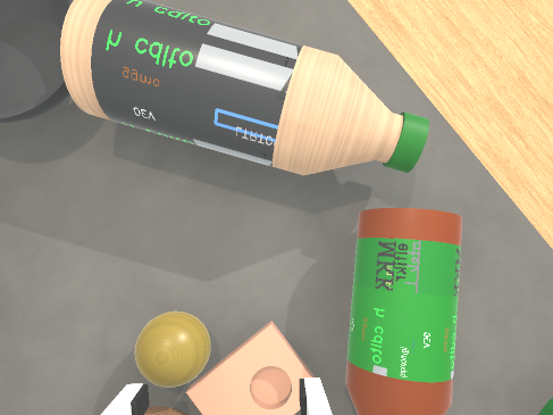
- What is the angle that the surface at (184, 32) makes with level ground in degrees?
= 16
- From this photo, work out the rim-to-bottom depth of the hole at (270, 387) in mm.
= 8
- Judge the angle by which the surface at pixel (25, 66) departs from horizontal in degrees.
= 0
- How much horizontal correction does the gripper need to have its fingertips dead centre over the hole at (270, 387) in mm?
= 24
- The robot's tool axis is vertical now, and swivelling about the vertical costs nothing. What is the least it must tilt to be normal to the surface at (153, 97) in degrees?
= 44
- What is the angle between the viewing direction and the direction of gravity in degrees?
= 9
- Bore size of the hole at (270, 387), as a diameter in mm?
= 24
